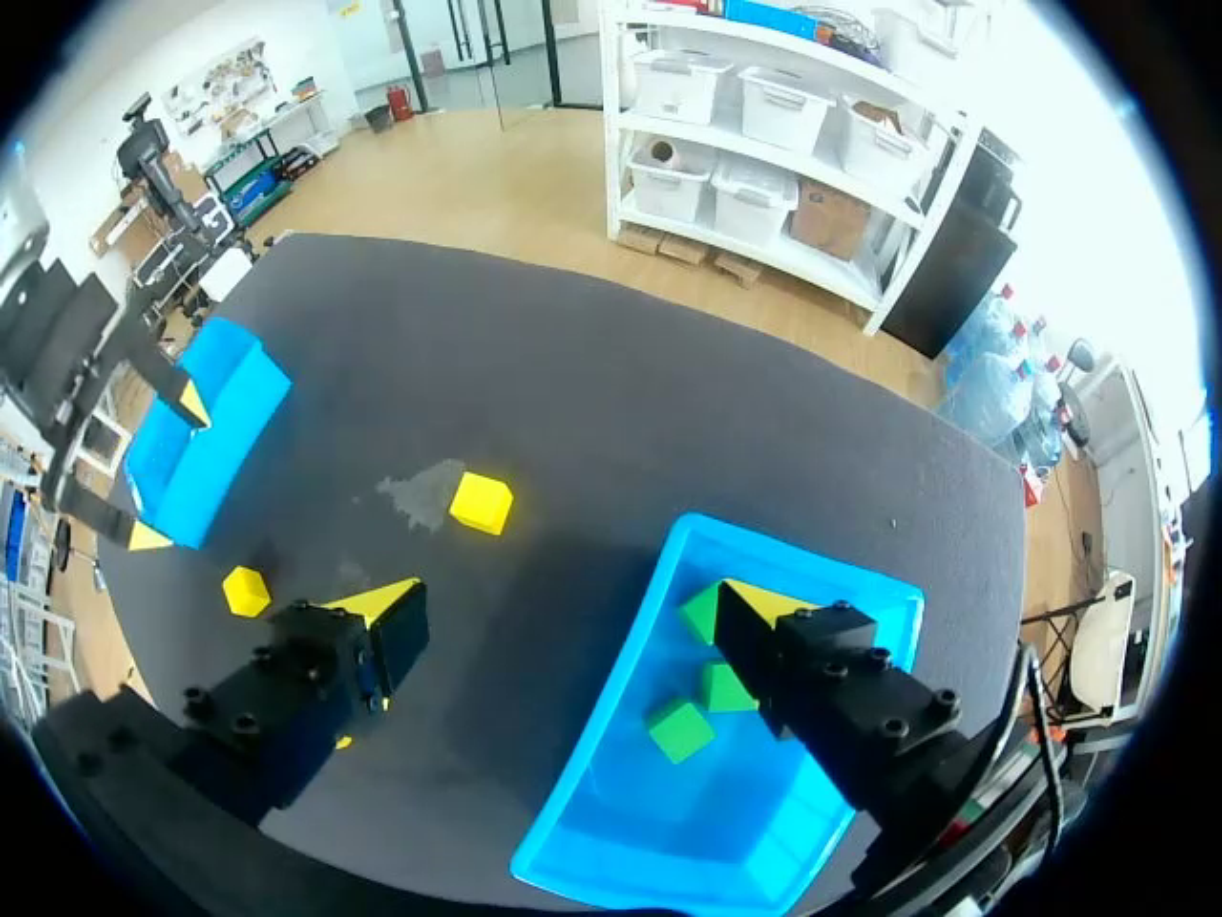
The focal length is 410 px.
[request] From where this photo was taken, how far away is the yellow cube at pixel (482,505), in centimetres?
[reply] roughly 25.1 cm
[request] The yellow cube at pixel (482,505): how wide, in centimetres?
[reply] roughly 3.7 cm
[request] For this image, determine the depth of the green cube at pixel (680,730). Give it in centimetres.
[reply] roughly 17.9 cm
